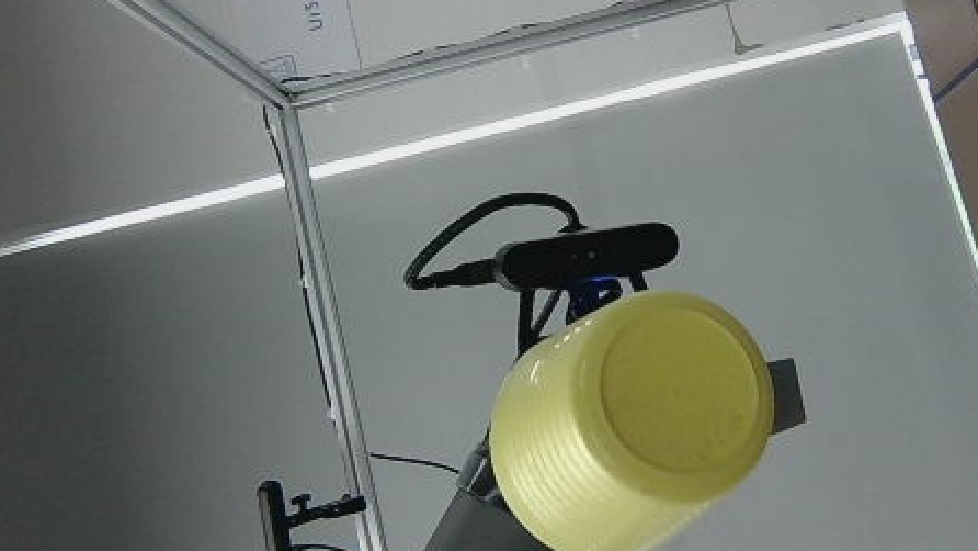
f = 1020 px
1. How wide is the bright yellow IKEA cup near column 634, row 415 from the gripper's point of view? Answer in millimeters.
68 millimeters
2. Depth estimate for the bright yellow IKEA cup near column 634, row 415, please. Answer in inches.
11.9 inches
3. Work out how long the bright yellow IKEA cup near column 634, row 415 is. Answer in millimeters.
99 millimeters
